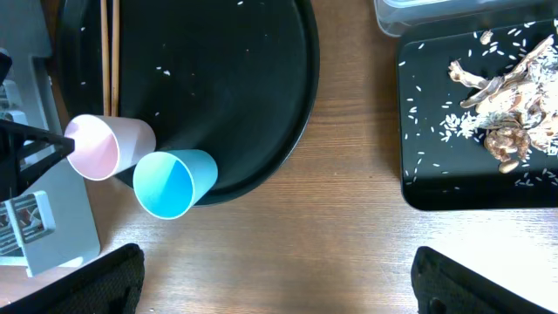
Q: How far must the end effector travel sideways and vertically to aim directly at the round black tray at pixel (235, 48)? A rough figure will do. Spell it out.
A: left five centimetres, then up five centimetres
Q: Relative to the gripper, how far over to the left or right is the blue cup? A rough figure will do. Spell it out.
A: left thirteen centimetres
